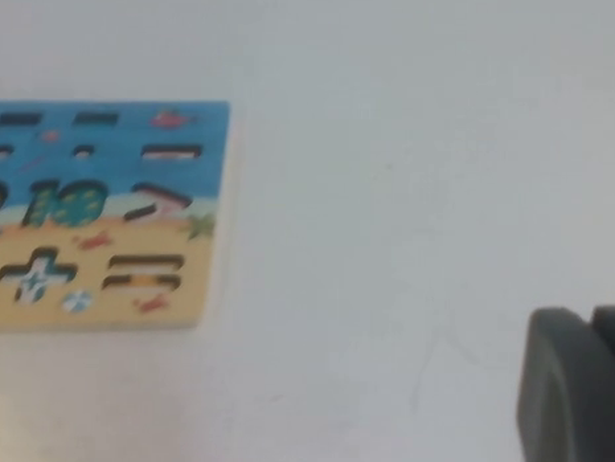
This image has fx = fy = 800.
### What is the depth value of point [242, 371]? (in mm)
Around 316 millimetres

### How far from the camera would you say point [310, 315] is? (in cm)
Around 33.8 centimetres

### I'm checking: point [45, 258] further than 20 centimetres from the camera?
Yes

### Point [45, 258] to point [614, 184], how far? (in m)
Around 0.275 metres

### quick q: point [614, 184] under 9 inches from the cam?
No

